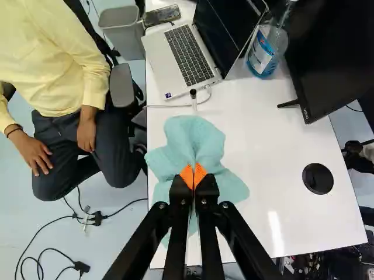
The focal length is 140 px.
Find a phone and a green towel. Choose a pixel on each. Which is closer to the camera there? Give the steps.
Phone: at (162, 15), depth ~ 58.3 cm
Green towel: at (192, 137), depth ~ 25.3 cm
Depths: 25.3 < 58.3
Answer: green towel
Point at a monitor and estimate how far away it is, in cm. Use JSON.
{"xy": [334, 52], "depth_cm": 29.7}
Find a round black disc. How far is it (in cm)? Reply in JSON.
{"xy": [318, 178], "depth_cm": 40.3}
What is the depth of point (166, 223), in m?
0.125
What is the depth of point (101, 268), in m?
1.061
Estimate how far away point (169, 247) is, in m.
0.092
